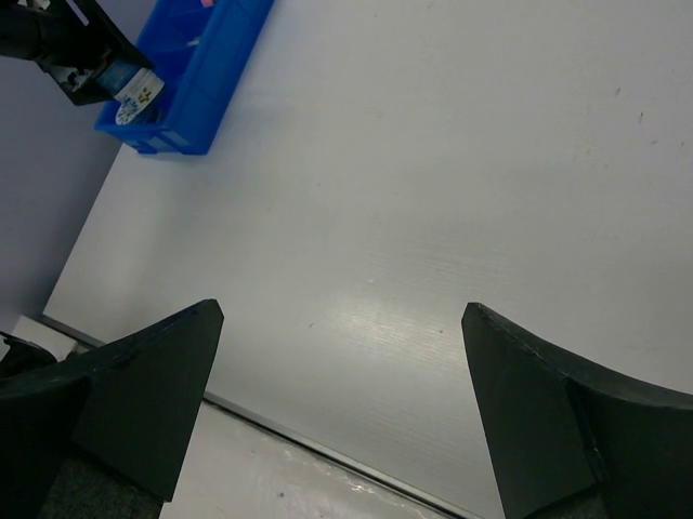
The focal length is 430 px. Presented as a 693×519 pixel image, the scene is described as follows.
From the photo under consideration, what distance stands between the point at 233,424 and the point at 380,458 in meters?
0.177

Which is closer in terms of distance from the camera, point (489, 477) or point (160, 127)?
point (489, 477)

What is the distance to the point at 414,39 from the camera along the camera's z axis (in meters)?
0.546

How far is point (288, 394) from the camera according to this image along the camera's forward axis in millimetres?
451

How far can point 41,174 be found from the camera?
0.743 metres

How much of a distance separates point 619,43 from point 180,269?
59.0 cm

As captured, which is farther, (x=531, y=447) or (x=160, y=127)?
(x=160, y=127)

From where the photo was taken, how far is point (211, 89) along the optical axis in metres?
0.653

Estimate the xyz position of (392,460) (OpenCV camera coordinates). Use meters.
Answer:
(0.033, 0.183, 0.379)

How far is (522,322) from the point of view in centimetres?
36.9

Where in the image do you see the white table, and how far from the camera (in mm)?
[433,161], 467 mm

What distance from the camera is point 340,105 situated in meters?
0.566

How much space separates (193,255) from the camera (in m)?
0.599

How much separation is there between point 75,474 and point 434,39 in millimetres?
571

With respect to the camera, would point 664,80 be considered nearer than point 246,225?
Yes

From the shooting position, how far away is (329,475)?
1.302 ft

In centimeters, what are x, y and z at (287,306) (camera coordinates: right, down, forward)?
(-7.9, 5.8, 49.3)

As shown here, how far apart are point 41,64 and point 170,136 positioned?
17.0 centimetres
